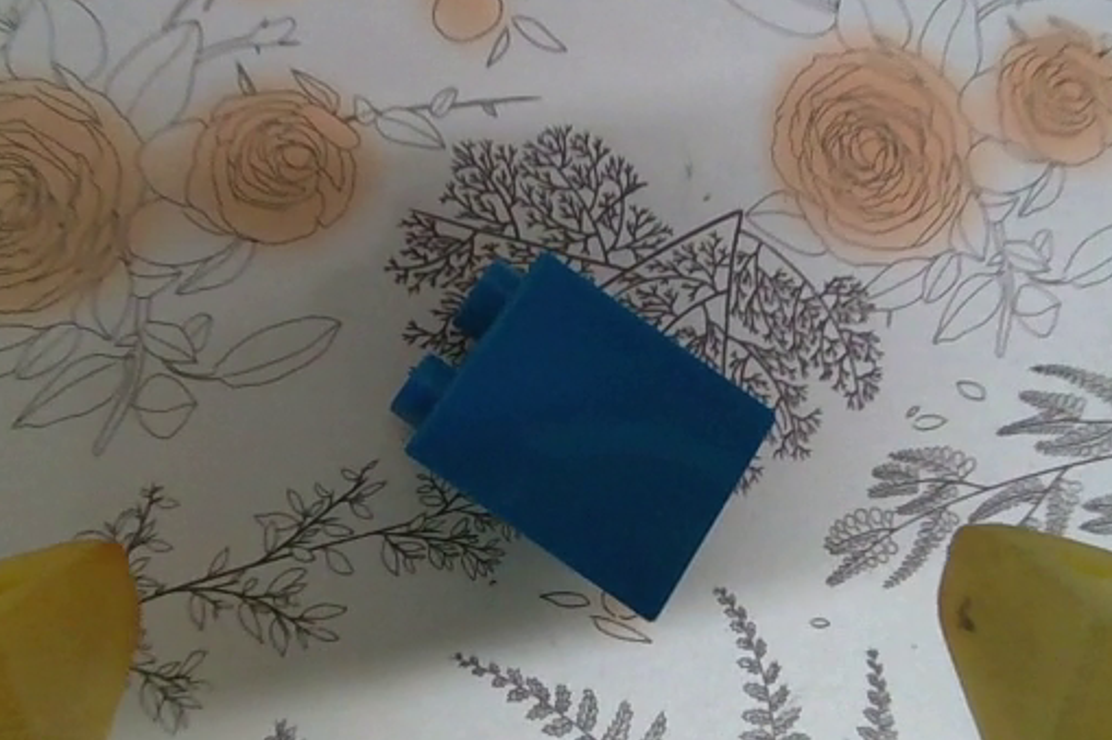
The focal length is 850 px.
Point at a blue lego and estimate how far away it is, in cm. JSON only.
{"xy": [584, 433], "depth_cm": 10.8}
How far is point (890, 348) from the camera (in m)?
0.150
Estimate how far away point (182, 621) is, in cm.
12.7
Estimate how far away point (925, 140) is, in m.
0.157
